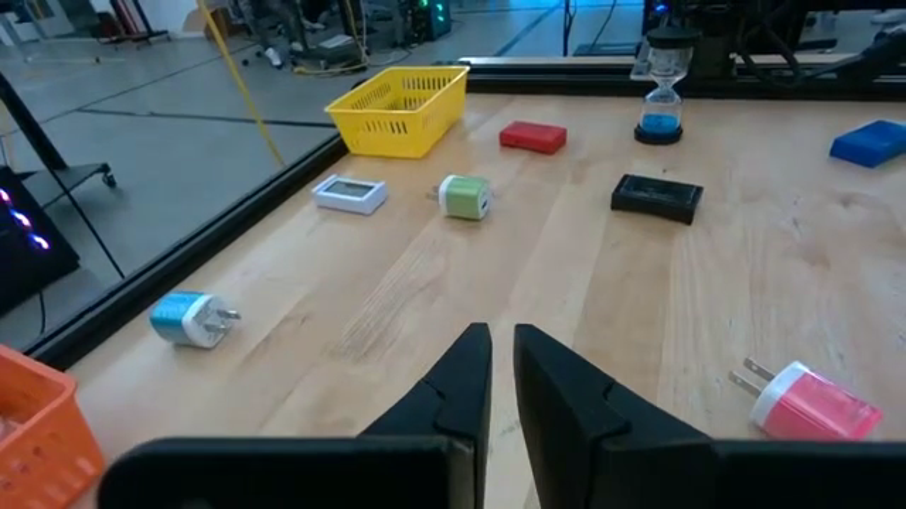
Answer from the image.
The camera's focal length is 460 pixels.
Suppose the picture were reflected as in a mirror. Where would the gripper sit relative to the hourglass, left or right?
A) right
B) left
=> A) right
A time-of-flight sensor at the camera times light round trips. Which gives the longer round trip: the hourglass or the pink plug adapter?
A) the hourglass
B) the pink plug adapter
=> A) the hourglass
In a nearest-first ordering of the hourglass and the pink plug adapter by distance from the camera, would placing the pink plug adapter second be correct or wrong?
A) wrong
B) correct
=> A) wrong
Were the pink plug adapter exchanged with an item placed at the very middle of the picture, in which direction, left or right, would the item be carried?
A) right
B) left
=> A) right
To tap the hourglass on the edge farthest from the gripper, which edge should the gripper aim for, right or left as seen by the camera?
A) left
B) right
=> B) right
